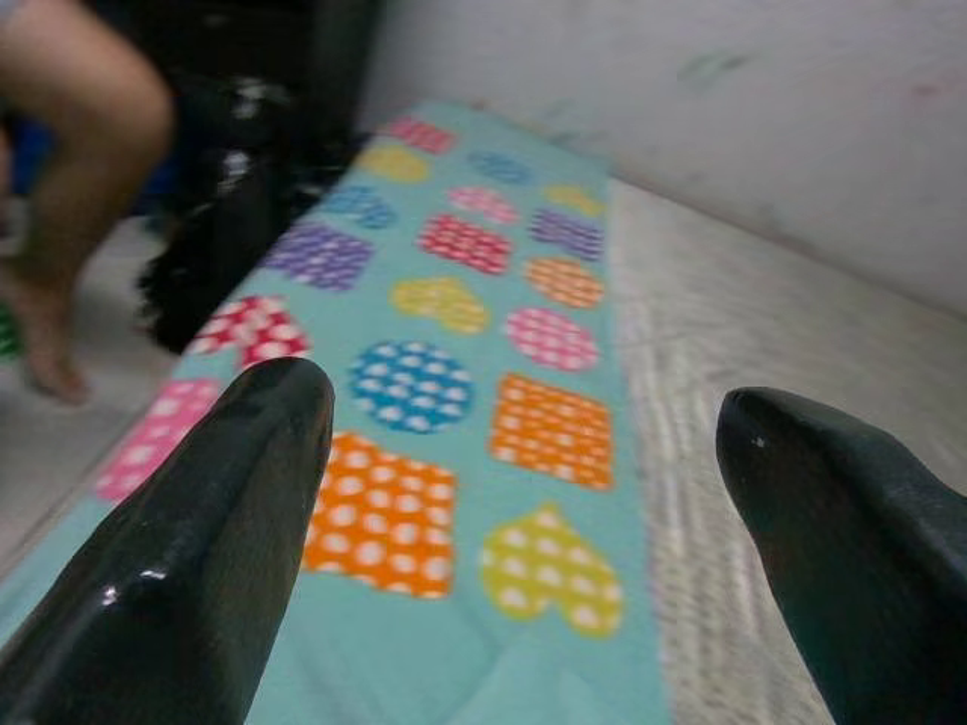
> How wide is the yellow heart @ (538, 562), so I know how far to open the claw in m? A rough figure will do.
0.12
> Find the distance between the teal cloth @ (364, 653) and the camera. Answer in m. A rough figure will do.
0.41
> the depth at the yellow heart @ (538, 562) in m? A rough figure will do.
0.52
